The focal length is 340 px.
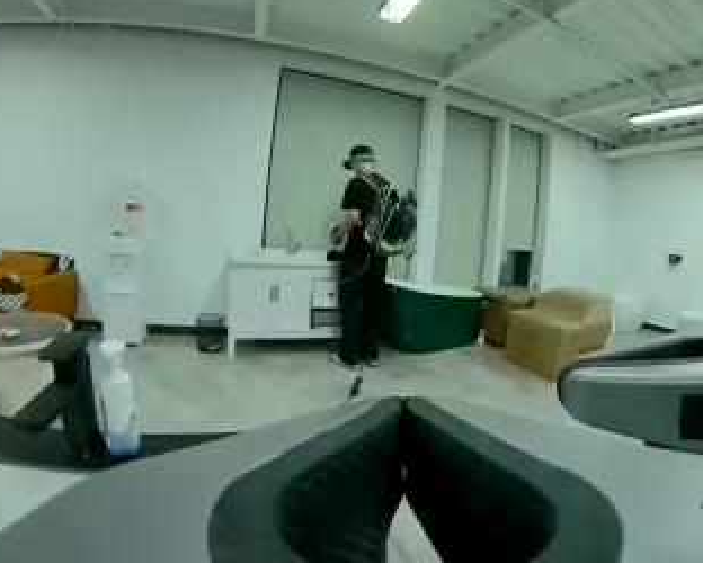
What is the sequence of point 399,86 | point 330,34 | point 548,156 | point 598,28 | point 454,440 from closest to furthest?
point 454,440 → point 598,28 → point 330,34 → point 399,86 → point 548,156

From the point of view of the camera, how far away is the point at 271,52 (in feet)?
9.032

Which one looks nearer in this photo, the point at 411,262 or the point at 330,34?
the point at 330,34

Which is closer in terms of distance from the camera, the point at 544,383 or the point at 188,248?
the point at 544,383

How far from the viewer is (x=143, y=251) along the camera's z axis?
2629mm

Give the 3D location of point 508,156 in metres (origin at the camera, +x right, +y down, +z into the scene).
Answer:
(1.917, -1.527, 3.733)

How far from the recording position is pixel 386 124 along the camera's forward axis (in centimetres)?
332.7

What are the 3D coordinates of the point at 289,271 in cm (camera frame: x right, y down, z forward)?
(-48.1, -7.5, 265.9)

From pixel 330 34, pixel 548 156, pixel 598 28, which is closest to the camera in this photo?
pixel 598 28

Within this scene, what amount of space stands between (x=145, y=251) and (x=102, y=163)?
2.705 ft

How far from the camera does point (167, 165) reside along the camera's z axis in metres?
2.667

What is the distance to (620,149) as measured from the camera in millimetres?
3736

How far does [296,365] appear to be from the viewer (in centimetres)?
260.4

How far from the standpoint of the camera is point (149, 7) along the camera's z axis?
217.6cm

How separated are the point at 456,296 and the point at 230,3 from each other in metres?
3.267

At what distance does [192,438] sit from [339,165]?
3.060 metres

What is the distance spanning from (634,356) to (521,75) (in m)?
4.008

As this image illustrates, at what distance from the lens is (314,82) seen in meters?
3.029

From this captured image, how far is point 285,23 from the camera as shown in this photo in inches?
100.60

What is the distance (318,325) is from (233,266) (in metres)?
0.822

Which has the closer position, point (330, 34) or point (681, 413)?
point (681, 413)

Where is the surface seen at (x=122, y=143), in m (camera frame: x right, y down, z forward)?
(-1.958, -1.099, 2.510)

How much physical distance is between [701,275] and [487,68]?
12.268 ft
